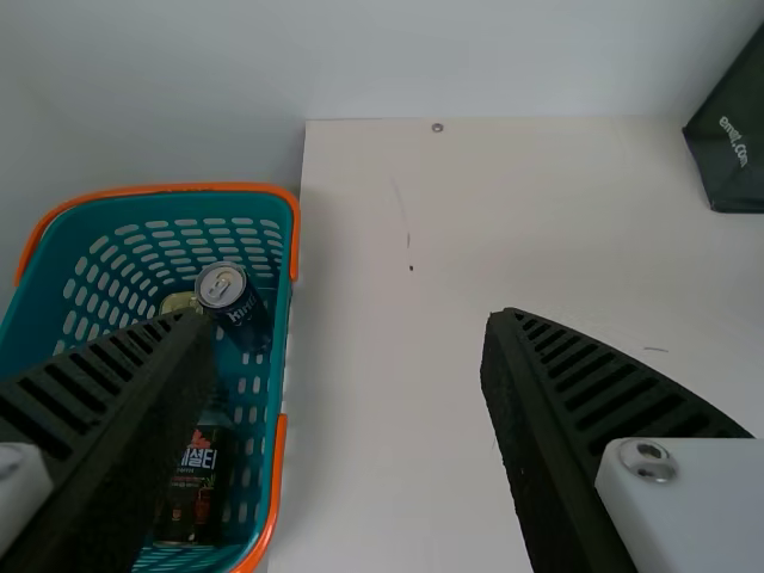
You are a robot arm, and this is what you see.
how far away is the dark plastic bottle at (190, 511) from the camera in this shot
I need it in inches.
approximately 18.3 inches
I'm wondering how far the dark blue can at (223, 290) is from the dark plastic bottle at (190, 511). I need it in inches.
approximately 8.9 inches
